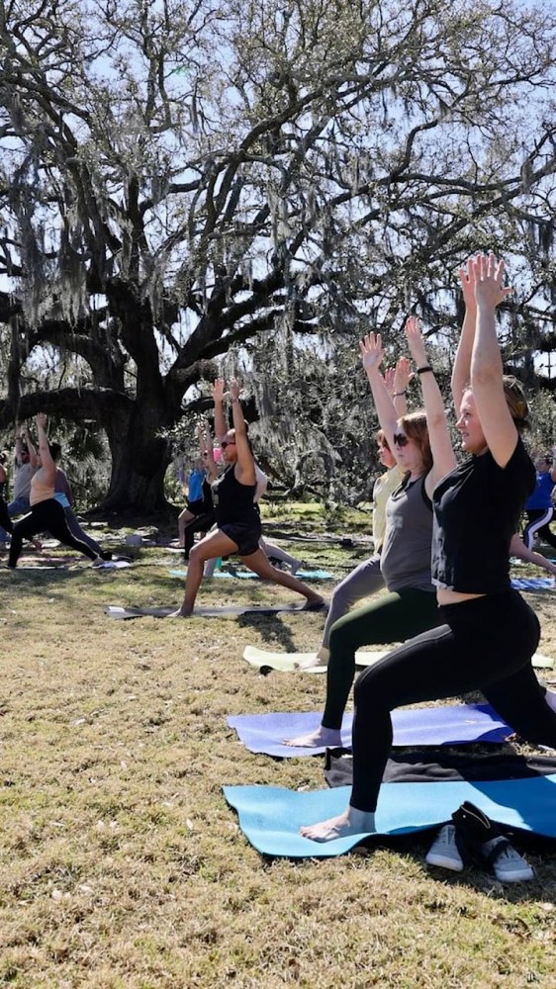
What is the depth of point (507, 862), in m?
2.711
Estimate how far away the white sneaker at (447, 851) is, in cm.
276.8
